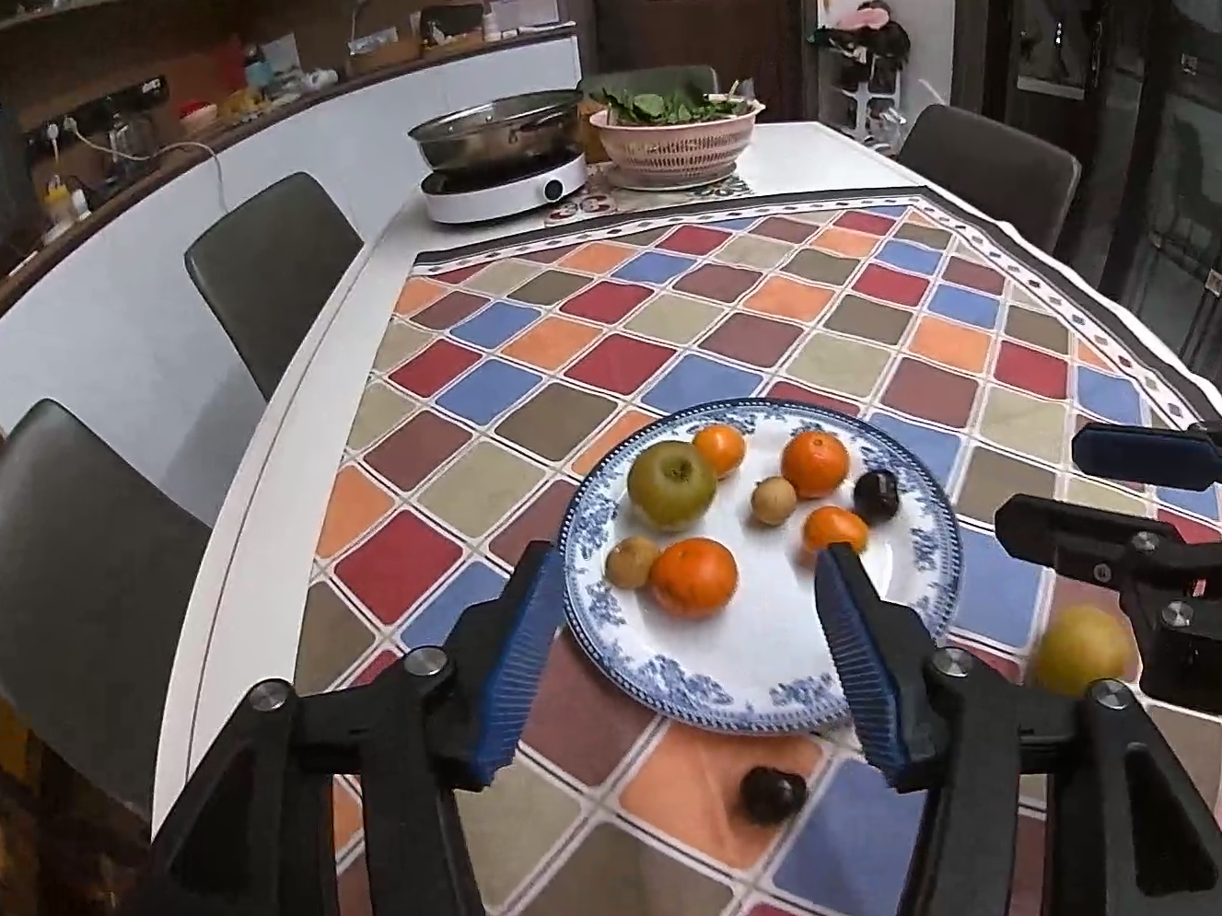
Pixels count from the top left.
(1) Suppose a robot labels objects in order along a horizontal pass, and the yellow fruit at <1083, 651> gets a later label than the dark plum at <878, 494>. Did it start at the left or right?
Solution: left
(2) In Hebrew reading order, which of the dark plum at <878, 494> or the yellow fruit at <1083, 651> would be read first?
Solution: the yellow fruit
(3) If this photo were converted to a disparity image with closer points shown lighter, which would be lighter, the green apple at <673, 485> or the yellow fruit at <1083, 651>?
Solution: the yellow fruit
